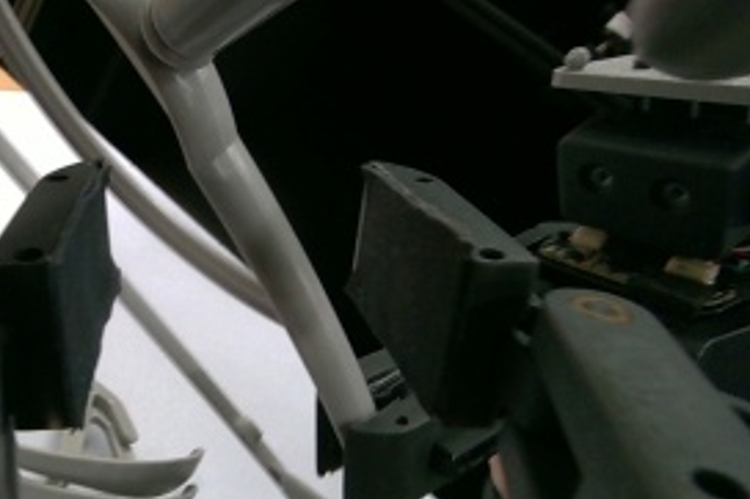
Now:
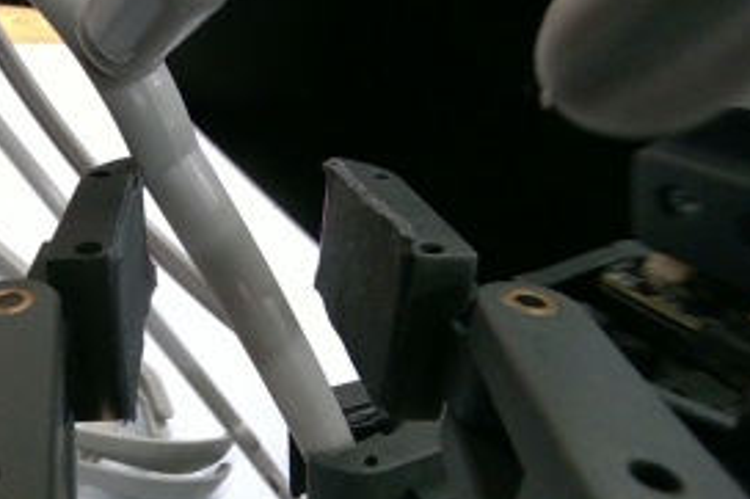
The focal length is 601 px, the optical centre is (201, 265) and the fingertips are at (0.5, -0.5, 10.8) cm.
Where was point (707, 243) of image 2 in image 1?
[622, 210]
